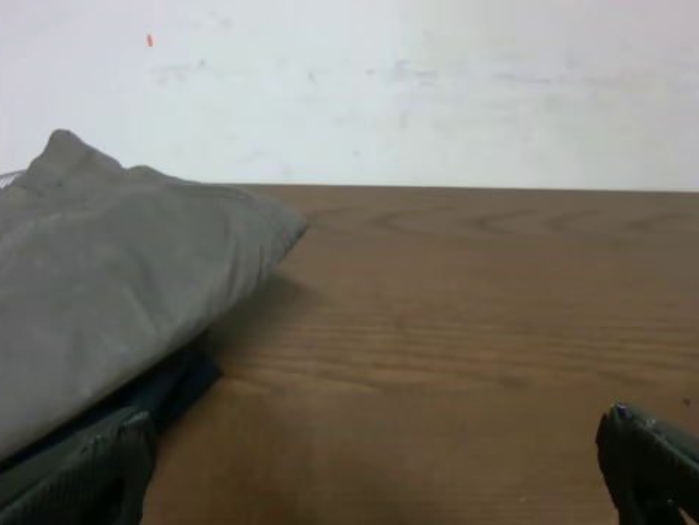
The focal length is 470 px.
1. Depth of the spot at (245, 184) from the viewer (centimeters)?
About 60.0 centimeters.
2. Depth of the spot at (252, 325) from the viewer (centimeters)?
About 37.5 centimeters.
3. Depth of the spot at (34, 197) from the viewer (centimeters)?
About 33.4 centimeters.
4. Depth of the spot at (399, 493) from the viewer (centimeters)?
About 25.8 centimeters.
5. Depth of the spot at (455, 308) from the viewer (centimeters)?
About 39.6 centimeters.
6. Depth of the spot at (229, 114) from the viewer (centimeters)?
About 55.7 centimeters.
